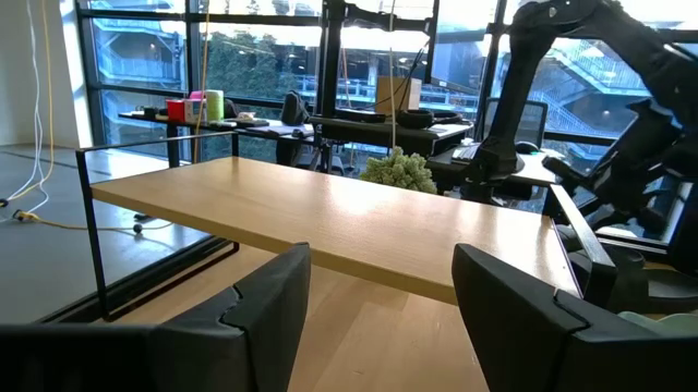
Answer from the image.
Question: Left or right of the gripper: the black leg at 103,305?
Answer: The lateral correction needed for the black leg at 103,305 is to the left.

Question: Wrist camera view: which way, up or down, to aim the gripper at the black leg at 103,305?
Answer: Aiming the end effector at the black leg at 103,305 requires, in the camera image, a move down.

Question: The black leg at 103,305: still ahead of the fingertips after they advance 10 centimetres in the direction they face?
Answer: yes

